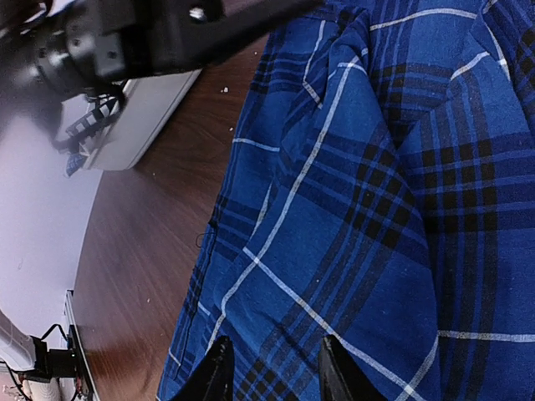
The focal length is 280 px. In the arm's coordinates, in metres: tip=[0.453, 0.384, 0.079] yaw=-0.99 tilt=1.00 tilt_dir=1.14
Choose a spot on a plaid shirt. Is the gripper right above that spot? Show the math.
Plaid shirt: at (372, 223)
Where the gripper would land: (340, 336)
Error right in the picture ≈ 0.026 m
Error up in the picture ≈ 0.051 m
Picture right, in the arm's axes = (cos(yaw), sin(yaw)) = (cos(-0.99), sin(-0.99)) = (0.549, -0.836)
Picture up, in the arm's axes = (-sin(yaw), cos(yaw)) = (0.836, 0.549)
Move = error right × picture right + error up × picture up = 0.026 × (0.549, -0.836) + 0.051 × (0.836, 0.549) = (0.057, 0.006) m
Target = tip + move = (0.453, 0.384) + (0.057, 0.006) = (0.510, 0.390) m
Distance to move = √(0.057² + 0.006²) = 0.057 m
Lined up (within 0.02 m)? 0.057 ≥ 0.02, so no
